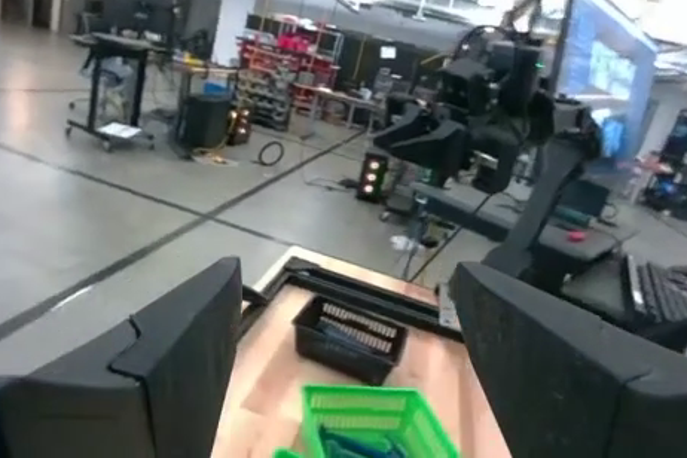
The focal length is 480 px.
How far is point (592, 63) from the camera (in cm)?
105.7
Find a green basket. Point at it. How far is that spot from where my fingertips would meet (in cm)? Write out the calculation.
Where the fingertips would meet: at (350, 279), depth: about 11.0 cm
Green basket: at (379, 415), depth: about 56.9 cm
Forward = object depth - fingertip depth = 56.9 - 11.0 = 45.9 cm
Right of the fingertips: about 7.8 cm
Down from the fingertips: about 24.3 cm
Distance = sqrt(forward^2 + right^2 + down^2) = sqrt(45.9^2 + 7.8^2 + 24.3^2) = 52.5 cm
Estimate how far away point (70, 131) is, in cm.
439.5
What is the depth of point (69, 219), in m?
2.803
